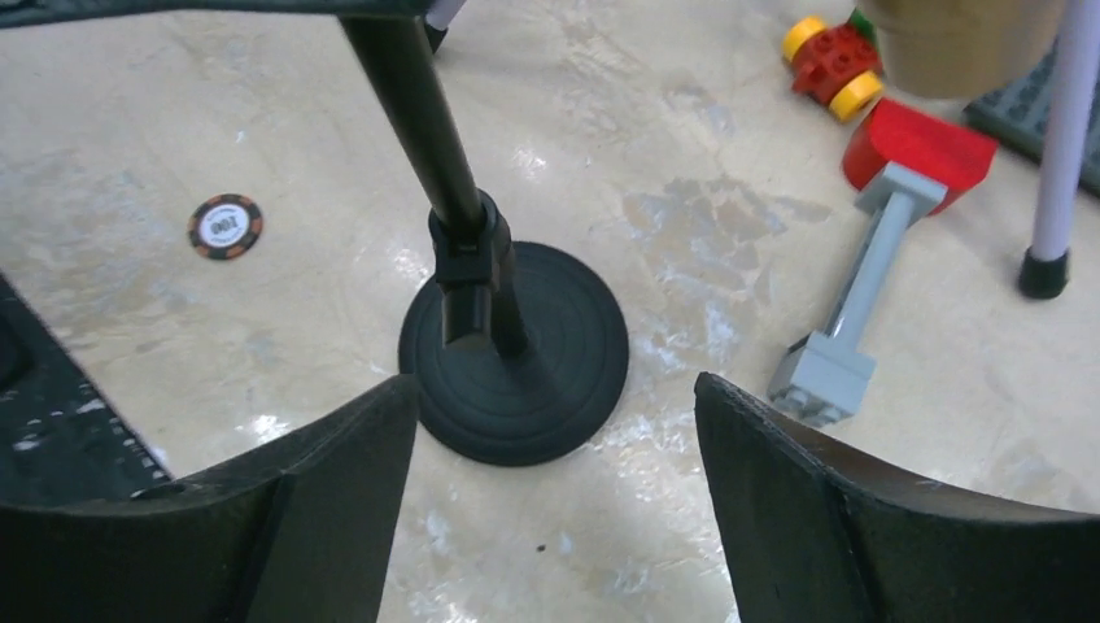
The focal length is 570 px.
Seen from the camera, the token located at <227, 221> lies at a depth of 31 centimeters.
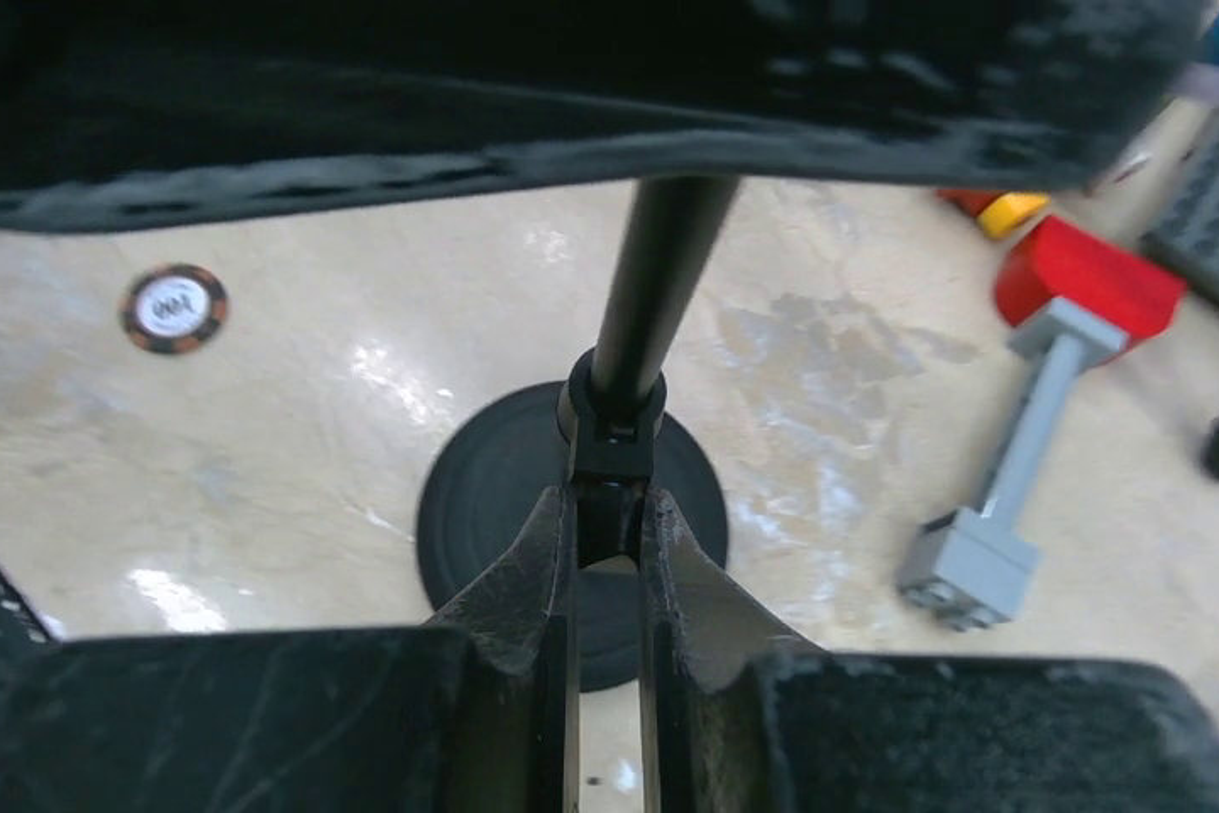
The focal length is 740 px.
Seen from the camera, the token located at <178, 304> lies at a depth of 29 centimeters.
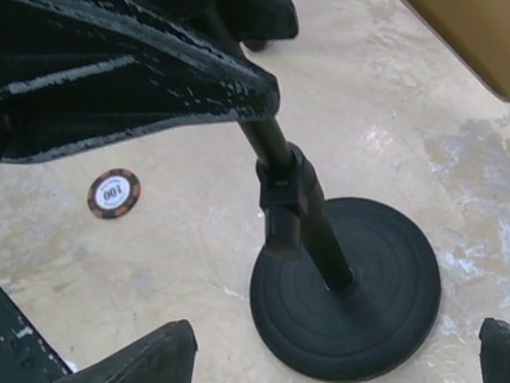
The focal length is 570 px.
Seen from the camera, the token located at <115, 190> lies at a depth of 40 centimeters.
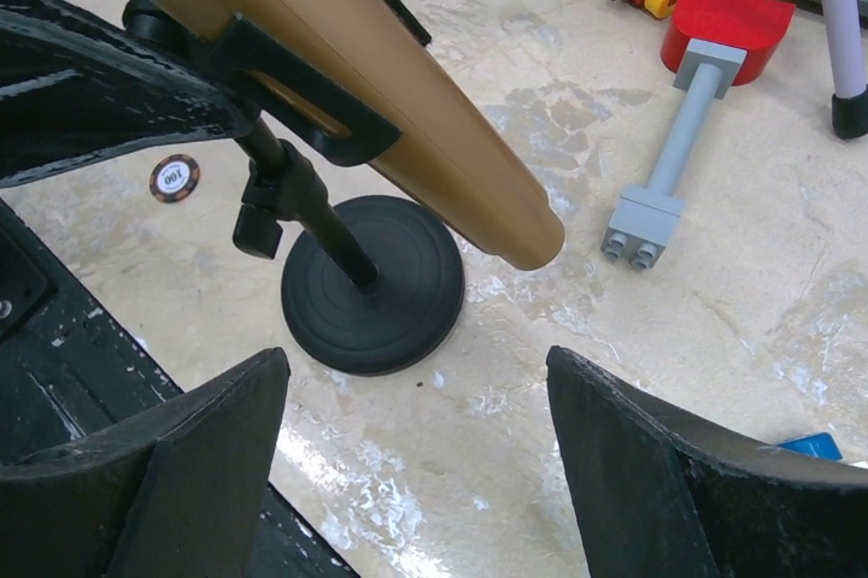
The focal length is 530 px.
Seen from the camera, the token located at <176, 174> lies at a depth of 39 centimeters.
